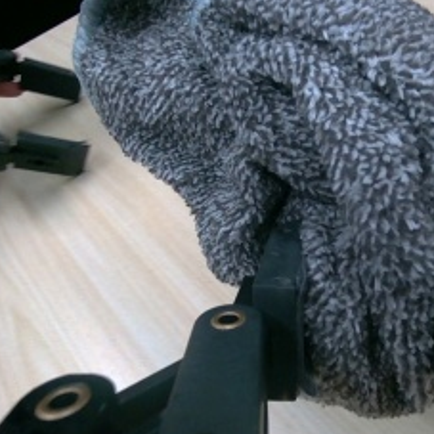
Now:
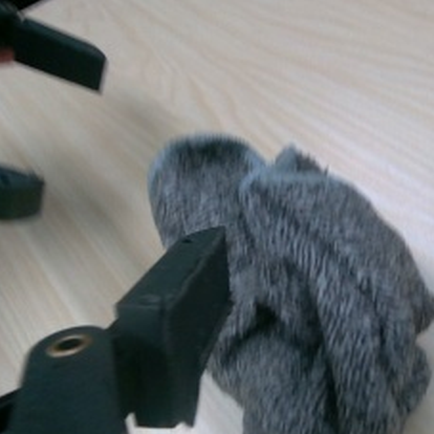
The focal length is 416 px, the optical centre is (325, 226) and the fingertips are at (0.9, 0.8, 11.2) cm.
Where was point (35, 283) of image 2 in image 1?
[60, 264]
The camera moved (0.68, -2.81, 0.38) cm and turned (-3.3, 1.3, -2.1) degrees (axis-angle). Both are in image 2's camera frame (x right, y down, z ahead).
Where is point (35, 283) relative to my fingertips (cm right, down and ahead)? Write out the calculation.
Same point in image 1: (60, 264)
Lens distortion: small
Without the rotation = (60, 264) rotated by (3.3, -1.3, 2.1) degrees = (47, 230)
Shift in y = 230 - 283 = -53 px
Pixels from centre = 230 - 226 = 4 px
Depth = (focal length * move down - pixels from centre * move ahead) / shift = (416 * (-2.81) - 4 * 0.38) / (-53) = (-1168.96 - 1.52) / (-53) = -1170.48 / (-53) = 22.1 cm
Right of the camera ≈ -15.6 cm
Down from the camera ≈ 3.1 cm
Offset = (right, down, depth) - fingertips = (-15.6, 3.1, 22.1) - (0.9, 0.8, 11.2) = (-16.5, 2.3, 10.9) cm
Between the fingers? no
